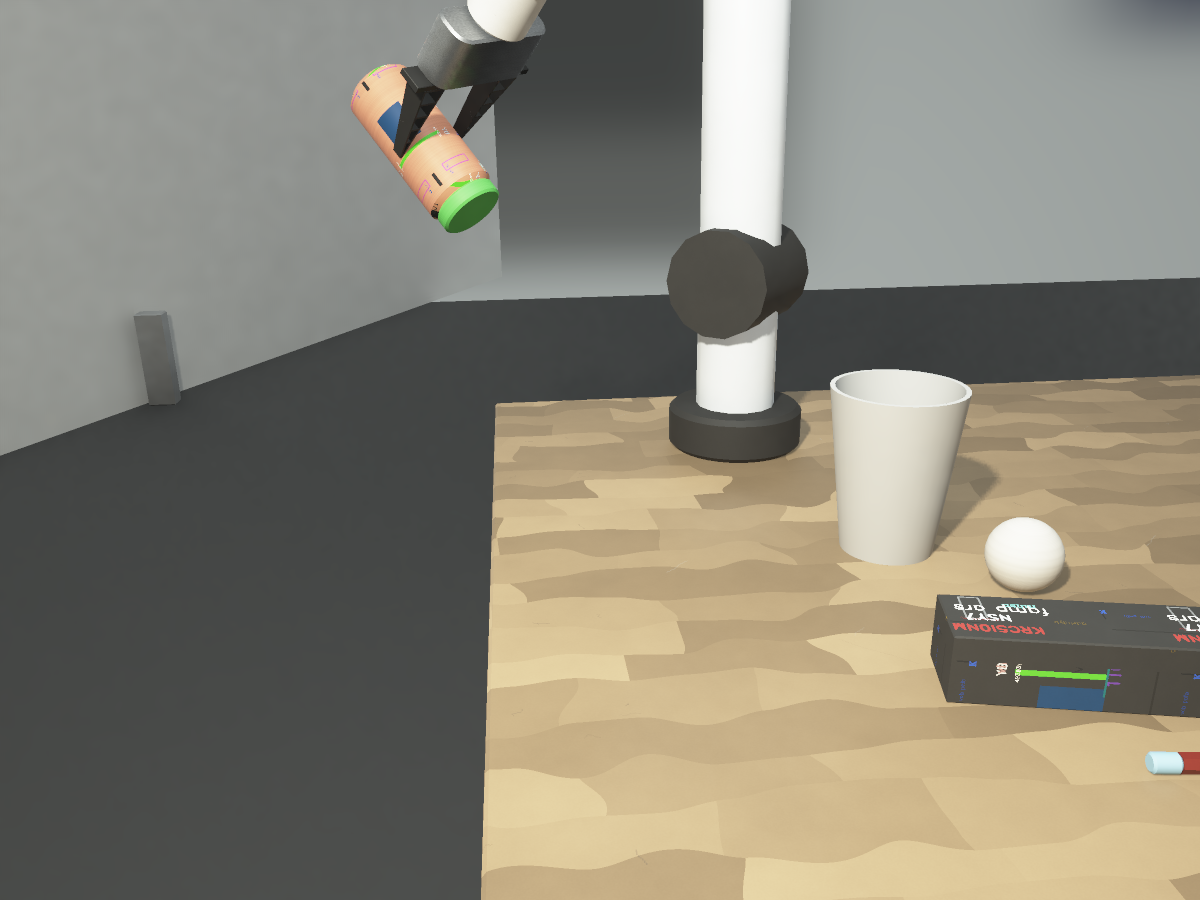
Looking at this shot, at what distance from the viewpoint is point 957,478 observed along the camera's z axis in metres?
0.733

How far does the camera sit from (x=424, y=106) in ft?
2.706

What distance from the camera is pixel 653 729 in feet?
1.467

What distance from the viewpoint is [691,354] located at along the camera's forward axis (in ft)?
12.358

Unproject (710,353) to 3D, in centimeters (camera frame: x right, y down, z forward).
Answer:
(8.7, -7.6, 77.1)

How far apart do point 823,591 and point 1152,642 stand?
0.174 meters

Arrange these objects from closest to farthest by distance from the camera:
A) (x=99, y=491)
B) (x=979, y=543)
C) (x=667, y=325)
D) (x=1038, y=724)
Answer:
(x=1038, y=724)
(x=979, y=543)
(x=99, y=491)
(x=667, y=325)

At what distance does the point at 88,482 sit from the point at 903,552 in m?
2.504

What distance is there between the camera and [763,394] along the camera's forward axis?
2.553 feet

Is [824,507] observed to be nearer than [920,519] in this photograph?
No

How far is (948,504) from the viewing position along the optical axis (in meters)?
0.687

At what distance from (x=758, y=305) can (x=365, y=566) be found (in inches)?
60.55

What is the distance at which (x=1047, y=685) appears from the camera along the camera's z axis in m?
0.453

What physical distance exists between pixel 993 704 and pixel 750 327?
1.169 ft

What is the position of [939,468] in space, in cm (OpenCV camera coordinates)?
(20.0, 1.1, 57.5)

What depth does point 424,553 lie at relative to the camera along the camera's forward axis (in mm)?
2141

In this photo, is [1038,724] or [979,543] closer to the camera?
[1038,724]

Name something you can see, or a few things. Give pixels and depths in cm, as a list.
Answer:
- cup (894, 460): 56.8 cm
